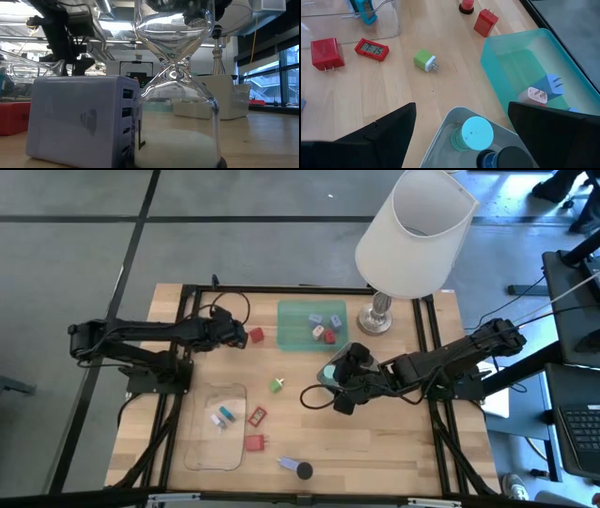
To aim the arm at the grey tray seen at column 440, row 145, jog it 3 cm to the left and 15 cm down.
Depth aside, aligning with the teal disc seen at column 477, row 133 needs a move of 3 cm to the right and 8 cm down.
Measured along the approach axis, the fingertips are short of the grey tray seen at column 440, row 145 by 12 cm.
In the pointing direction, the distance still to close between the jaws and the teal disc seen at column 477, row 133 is 7 cm.
